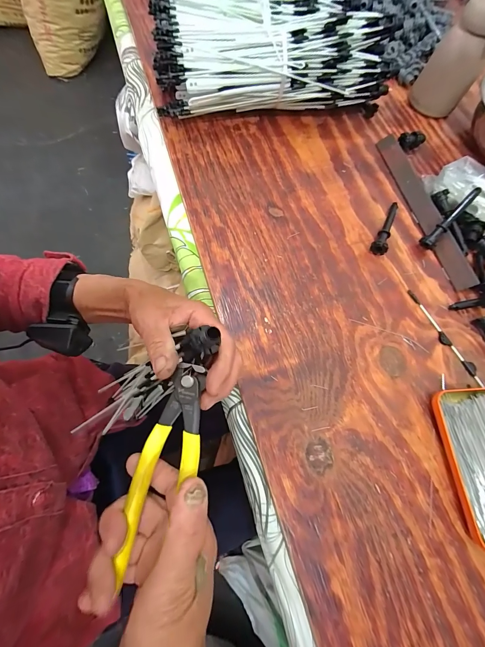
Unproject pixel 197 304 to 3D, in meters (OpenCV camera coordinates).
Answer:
(-0.041, -0.019, 0.274)

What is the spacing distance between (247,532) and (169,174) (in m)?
0.57

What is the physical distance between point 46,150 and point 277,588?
185.8 cm

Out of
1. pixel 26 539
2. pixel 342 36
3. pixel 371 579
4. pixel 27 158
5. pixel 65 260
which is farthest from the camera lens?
pixel 27 158

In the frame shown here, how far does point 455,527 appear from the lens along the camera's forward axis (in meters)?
0.30

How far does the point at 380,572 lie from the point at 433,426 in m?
0.15

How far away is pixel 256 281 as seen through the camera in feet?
1.21

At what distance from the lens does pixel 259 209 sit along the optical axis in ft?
1.34

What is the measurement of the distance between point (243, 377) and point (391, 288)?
226mm

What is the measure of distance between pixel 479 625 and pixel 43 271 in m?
0.54

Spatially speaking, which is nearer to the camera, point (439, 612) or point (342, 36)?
point (439, 612)

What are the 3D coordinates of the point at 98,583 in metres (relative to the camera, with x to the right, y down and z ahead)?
(-0.092, 0.164, 0.195)

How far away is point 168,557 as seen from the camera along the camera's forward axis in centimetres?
18.5

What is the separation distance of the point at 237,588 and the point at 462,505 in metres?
0.67

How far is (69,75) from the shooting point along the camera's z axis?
5.440ft

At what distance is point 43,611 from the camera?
318 mm

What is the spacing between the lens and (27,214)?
1.23m

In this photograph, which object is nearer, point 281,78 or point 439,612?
point 439,612

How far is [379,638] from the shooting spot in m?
0.27

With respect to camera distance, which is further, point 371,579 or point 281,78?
point 281,78

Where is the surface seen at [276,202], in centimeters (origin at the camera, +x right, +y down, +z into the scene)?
(4.8, -17.3, 41.6)

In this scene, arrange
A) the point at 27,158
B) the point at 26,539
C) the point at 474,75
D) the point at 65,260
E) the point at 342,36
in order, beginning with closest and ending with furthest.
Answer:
the point at 26,539, the point at 65,260, the point at 342,36, the point at 474,75, the point at 27,158

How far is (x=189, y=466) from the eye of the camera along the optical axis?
0.22m
